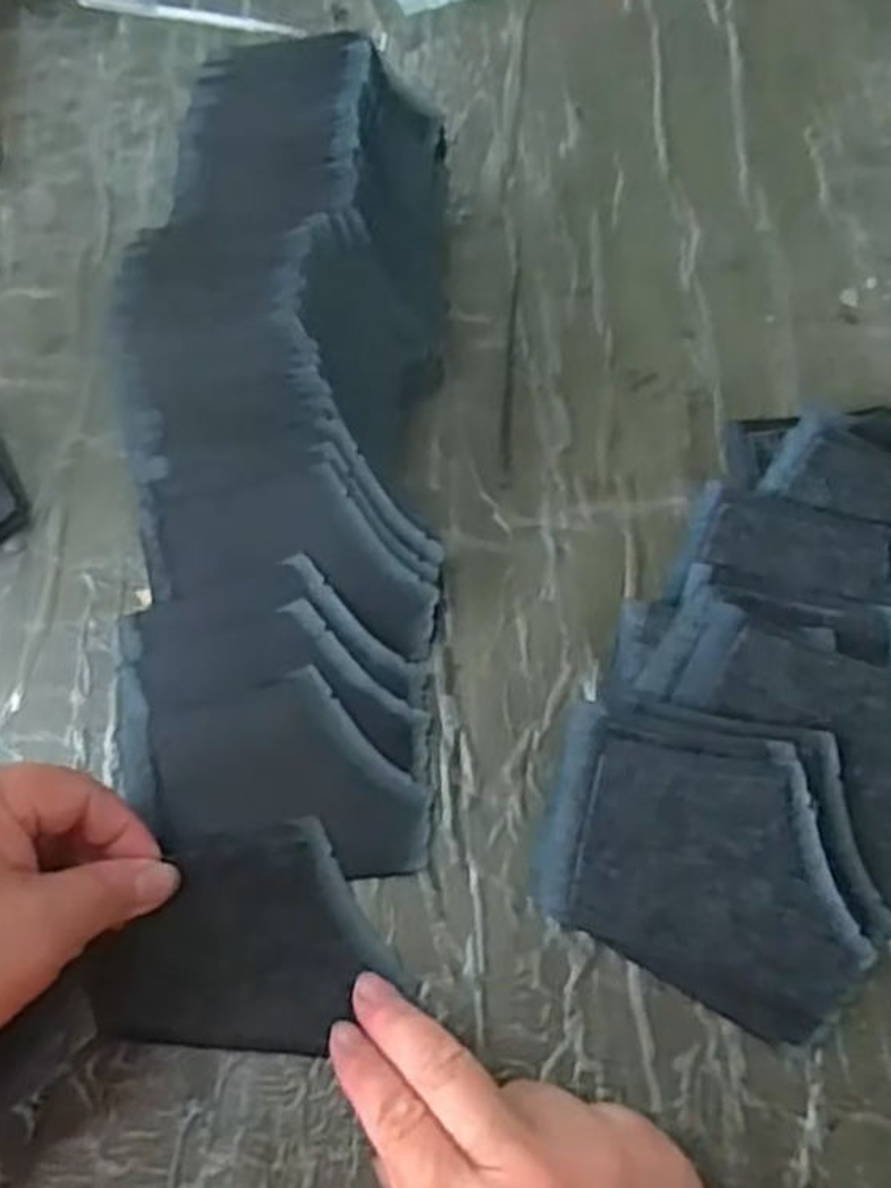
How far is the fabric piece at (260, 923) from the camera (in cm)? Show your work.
Edge pixels: (80, 966), (398, 966)
Actual size ≈ 10.7 cm
Apparent size = 398 - 80 = 318 px
Focal length ≈ 1040 px
Depth = focal length * actual size / apparent size = 1040 * 10.7 / 318 = 35.0 cm
